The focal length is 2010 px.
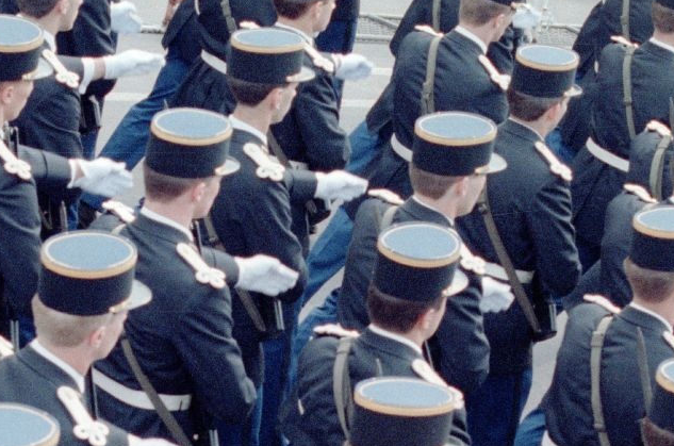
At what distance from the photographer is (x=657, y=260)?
19.6ft

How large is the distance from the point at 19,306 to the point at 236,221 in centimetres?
76

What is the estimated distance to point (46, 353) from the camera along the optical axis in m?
5.10

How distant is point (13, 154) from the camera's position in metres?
6.31

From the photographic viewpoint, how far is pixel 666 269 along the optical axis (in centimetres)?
596

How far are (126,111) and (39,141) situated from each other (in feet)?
9.93

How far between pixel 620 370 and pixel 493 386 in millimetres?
1262

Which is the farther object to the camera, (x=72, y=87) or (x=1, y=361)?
(x=72, y=87)

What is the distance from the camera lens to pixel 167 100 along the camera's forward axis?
862 centimetres

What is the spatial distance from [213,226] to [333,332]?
3.53 ft

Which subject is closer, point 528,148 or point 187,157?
point 187,157

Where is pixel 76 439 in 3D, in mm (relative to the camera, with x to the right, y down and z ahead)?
(-644, 535, 4945)

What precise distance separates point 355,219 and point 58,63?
1.34 metres

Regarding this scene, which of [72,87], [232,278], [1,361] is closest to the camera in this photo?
[1,361]

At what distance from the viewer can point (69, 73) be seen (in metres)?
7.27

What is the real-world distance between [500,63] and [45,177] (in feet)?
10.6

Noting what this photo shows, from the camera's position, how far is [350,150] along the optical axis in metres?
8.59

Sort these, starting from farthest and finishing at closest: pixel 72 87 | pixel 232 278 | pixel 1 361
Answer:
pixel 72 87, pixel 232 278, pixel 1 361

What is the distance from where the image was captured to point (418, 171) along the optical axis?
629 centimetres

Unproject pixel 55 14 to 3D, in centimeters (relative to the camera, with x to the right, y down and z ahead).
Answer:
(-104, -77, 740)

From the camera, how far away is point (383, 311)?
18.0 ft

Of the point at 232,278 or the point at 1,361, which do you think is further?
the point at 232,278

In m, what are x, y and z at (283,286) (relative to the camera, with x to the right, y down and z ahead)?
(-0.17, 0.20, 6.33)
